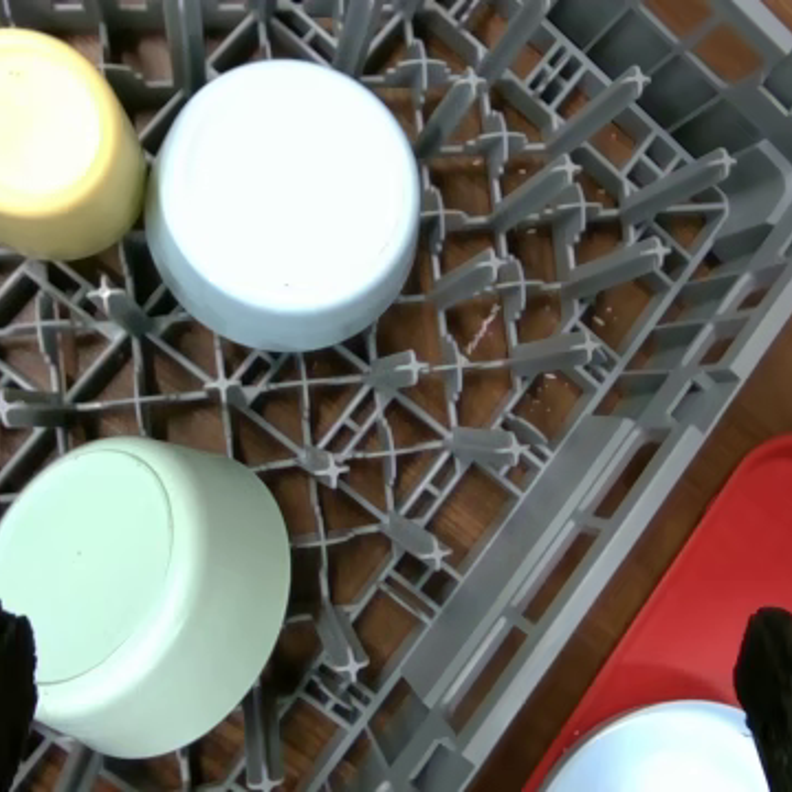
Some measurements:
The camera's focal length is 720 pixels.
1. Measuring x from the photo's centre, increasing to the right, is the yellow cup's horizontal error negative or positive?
negative
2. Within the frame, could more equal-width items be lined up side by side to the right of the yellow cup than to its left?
yes
